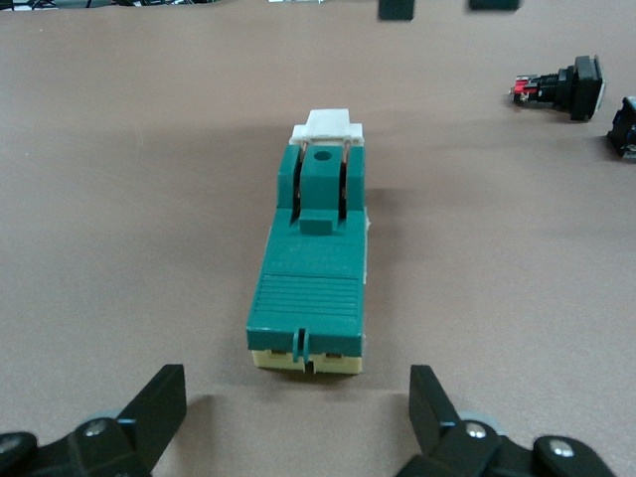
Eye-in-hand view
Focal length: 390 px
Camera frame question: should the TCP go up or down to point at the cream lever @ <328, 126>?
=> Up.
What's the z-distance of the cream lever @ <328, 126> from the camera?
=> ~20.8 cm.
Is the cream lever @ <328, 126> sitting left or right of the fingertips?
=> Right.
